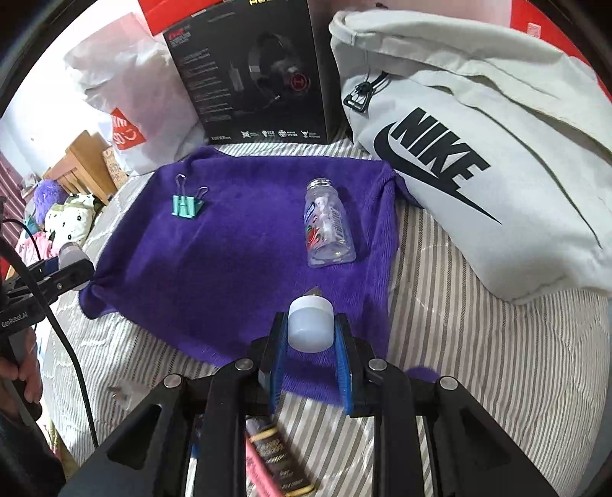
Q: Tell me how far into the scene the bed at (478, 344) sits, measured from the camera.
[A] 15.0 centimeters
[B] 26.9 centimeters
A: A
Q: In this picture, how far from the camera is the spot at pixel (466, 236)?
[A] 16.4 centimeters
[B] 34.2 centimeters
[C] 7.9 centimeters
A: A
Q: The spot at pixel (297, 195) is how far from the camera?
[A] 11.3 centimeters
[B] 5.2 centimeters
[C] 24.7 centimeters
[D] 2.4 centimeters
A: C
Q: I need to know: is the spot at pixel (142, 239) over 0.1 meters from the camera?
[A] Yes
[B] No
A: A
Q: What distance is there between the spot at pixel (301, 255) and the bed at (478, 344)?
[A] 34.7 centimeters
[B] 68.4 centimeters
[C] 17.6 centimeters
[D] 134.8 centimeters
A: C
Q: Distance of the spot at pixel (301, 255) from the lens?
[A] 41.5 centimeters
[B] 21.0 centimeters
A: B
